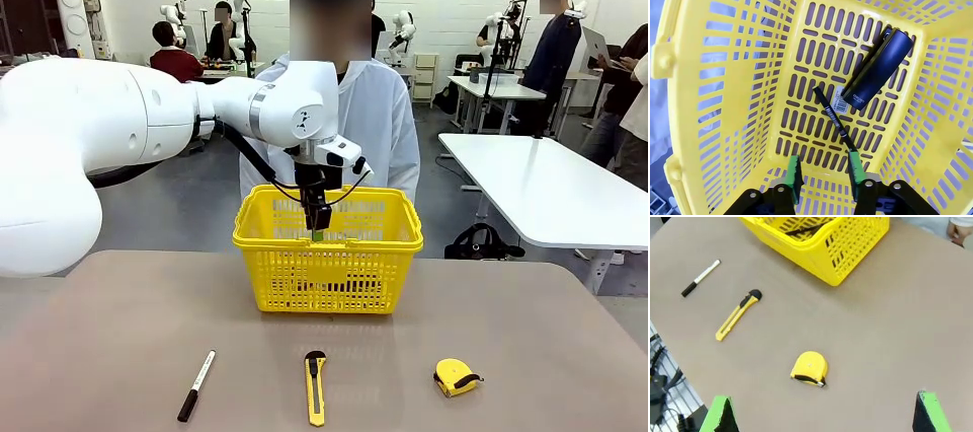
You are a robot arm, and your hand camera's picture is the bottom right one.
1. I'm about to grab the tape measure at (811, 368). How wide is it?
That'd be about 6.1 cm.
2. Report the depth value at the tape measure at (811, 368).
I'd estimate 58.7 cm.
